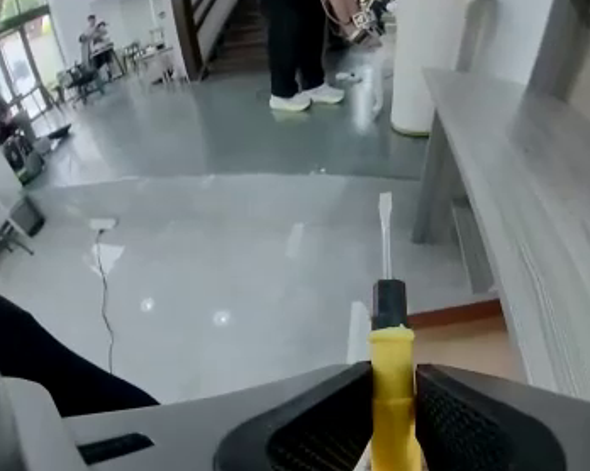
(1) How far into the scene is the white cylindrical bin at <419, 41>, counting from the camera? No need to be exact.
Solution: Looks like 82 cm.
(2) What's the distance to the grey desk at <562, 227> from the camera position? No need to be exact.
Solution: Close to 15 cm.
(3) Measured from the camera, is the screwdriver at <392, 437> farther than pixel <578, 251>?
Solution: Nope
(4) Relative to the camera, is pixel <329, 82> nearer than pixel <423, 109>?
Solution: Nope
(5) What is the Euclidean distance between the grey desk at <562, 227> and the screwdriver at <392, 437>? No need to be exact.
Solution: I get 24 cm.
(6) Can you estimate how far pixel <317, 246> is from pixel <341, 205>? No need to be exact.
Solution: Estimated: 21 cm.
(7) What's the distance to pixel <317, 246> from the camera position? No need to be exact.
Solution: 114 cm, roughly.
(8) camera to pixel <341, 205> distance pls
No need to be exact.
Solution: Roughly 112 cm.
